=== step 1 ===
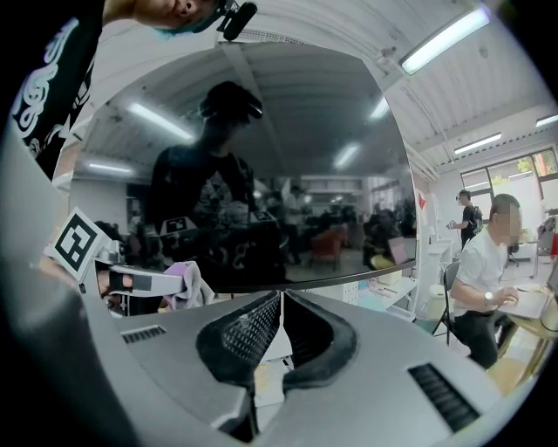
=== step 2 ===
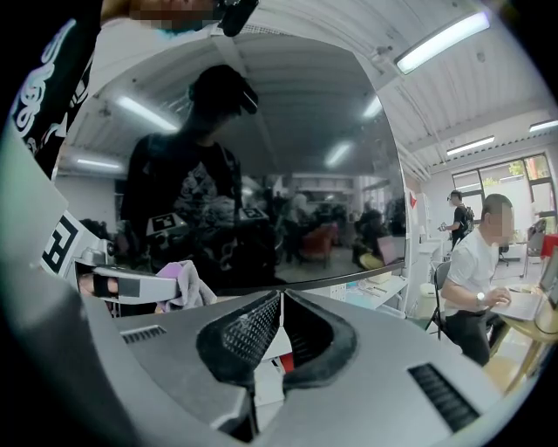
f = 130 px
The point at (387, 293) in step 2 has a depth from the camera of 828 millimetres.
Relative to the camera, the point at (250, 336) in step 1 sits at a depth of 68 millimetres.
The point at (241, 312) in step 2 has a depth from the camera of 68 millimetres.
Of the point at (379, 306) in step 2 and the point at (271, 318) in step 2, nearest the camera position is the point at (271, 318) in step 2.
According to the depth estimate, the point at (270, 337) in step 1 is 81 millimetres from the camera.
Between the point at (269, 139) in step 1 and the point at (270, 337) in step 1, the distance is 267 millimetres.
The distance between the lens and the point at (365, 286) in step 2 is 962 millimetres.
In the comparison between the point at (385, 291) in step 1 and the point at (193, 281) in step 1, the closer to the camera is the point at (193, 281) in step 1.
